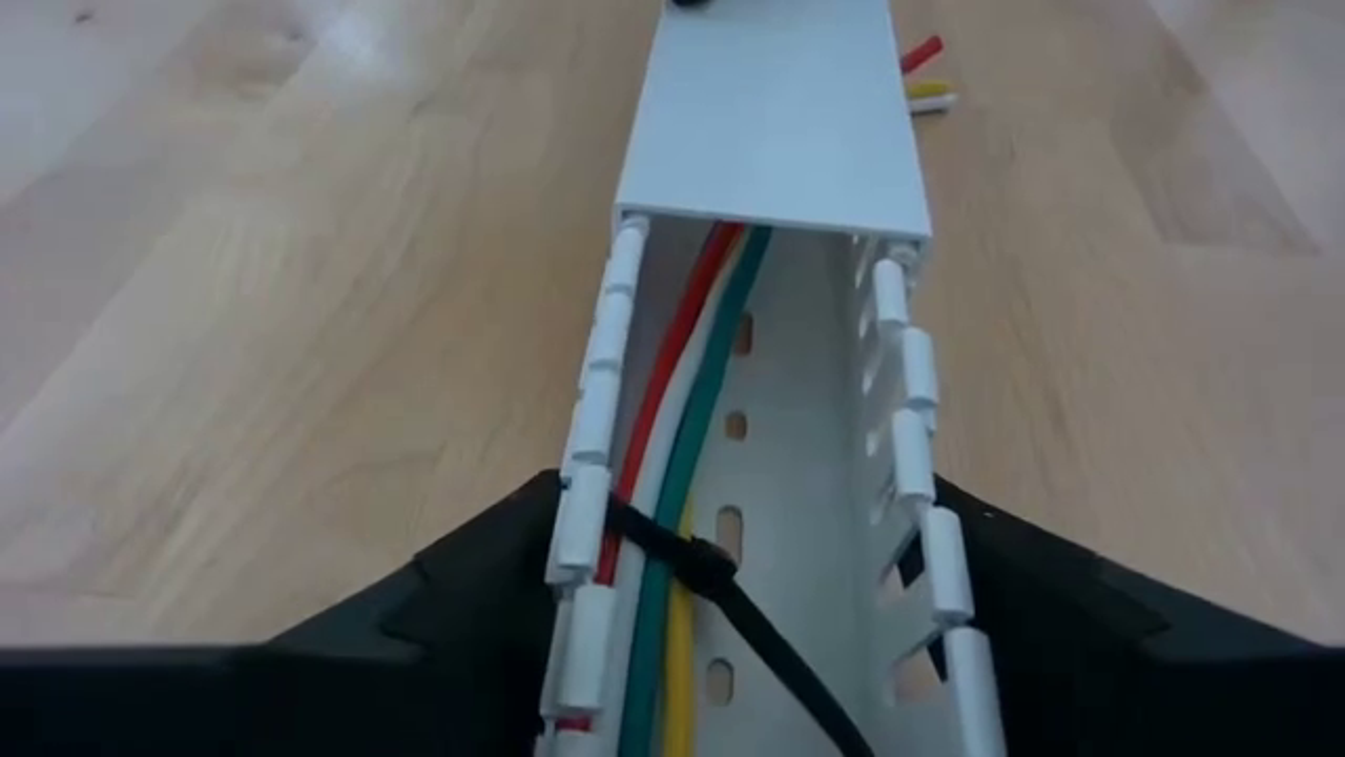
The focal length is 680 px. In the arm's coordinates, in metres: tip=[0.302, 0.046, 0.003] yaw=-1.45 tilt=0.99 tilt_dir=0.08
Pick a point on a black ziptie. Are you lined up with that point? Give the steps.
Black ziptie: at (684, 566)
Going straight down, the gripper lands at: (737, 515)
Error right in the image ≈ -0.009 m
Error up in the image ≈ -0.012 m
Image right, in the arm's axes = (cos(yaw), sin(yaw)) = (cos(-1.45), sin(-1.45)) = (0.121, -0.993)
Image up, in the arm's axes = (-sin(yaw), cos(yaw)) = (0.993, 0.121)
Move = error right · image right + error up · image up = -0.009 · (0.121, -0.993) + (-0.012) · (0.993, 0.121) = (-0.013, 0.007) m
Goal = tip + move = (0.302, 0.046) + (-0.013, 0.007) = (0.289, 0.053) m
Distance to move = √((-0.013)² + 0.007²) = 0.015 m
Lined up (within 0.02 m)? 0.015 < 0.02, so yes
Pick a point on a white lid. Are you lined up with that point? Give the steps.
White lid: at (778, 106)
Going straight down, the gripper lands at: (737, 515)
Error right in the image ≈ 0.007 m
Error up in the image ≈ 0.065 m
Image right, in the arm's axes = (cos(yaw), sin(yaw)) = (cos(-1.45), sin(-1.45)) = (0.121, -0.993)
Image up, in the arm's axes = (-sin(yaw), cos(yaw)) = (0.993, 0.121)
Move = error right · image right + error up · image up = 0.007 · (0.121, -0.993) + 0.065 · (0.993, 0.121) = (0.065, 0.001) m
Goal = tip + move = (0.302, 0.046) + (0.065, 0.001) = (0.367, 0.047) m
Distance to move = √(0.065² + 0.001²) = 0.065 m
Lined up (within 0.02 m)? 0.065 ≥ 0.02, so no
